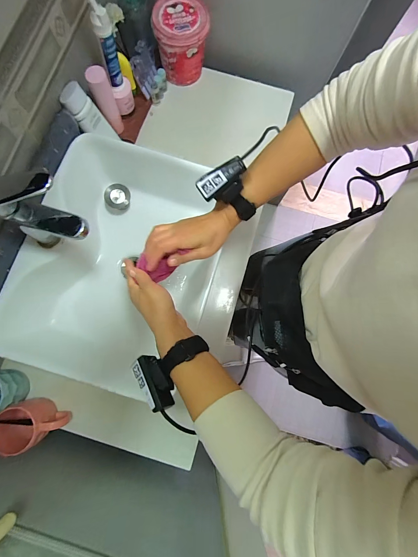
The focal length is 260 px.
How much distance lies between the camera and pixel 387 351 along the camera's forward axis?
20.1 cm

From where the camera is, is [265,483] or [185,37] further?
[185,37]

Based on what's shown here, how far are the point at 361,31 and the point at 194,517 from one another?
1.04 meters

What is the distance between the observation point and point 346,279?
0.29 m

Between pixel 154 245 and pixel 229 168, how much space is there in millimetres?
149

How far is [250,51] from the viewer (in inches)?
27.85

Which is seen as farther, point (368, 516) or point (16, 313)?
point (16, 313)

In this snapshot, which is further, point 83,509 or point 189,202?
point 189,202

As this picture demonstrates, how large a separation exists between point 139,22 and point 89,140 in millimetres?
335

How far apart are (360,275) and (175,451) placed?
0.55m

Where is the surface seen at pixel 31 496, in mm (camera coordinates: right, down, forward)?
(-306, 375, 432)

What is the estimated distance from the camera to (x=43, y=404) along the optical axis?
52.0 cm

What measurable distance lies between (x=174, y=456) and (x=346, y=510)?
1.603 ft

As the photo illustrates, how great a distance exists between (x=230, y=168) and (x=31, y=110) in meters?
0.40

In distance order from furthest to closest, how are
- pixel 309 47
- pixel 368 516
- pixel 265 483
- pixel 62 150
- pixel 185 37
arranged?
pixel 309 47, pixel 185 37, pixel 62 150, pixel 265 483, pixel 368 516

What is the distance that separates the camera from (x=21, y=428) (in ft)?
1.62

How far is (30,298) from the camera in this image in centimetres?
52.1

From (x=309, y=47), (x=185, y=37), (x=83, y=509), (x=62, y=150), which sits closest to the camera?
(x=83, y=509)

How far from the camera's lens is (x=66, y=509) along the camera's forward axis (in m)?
0.44

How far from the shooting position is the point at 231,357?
1.28 metres

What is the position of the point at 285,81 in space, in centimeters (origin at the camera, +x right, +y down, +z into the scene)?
(21.5, -55.8, 75.2)

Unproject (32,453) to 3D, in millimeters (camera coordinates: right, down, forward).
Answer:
(-351, 346, 500)

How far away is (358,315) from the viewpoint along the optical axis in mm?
251
